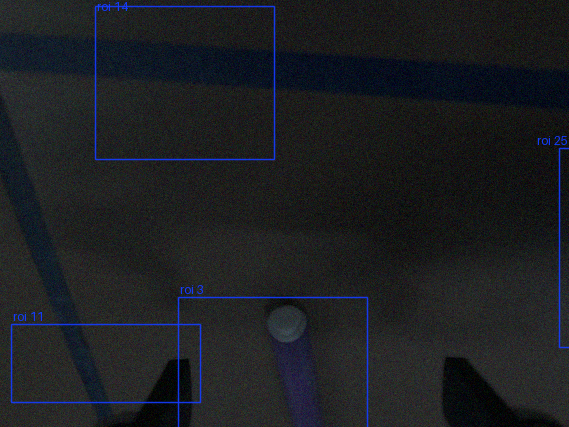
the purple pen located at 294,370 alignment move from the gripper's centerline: left: 9 mm, down: 7 mm
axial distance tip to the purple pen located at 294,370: 8 mm
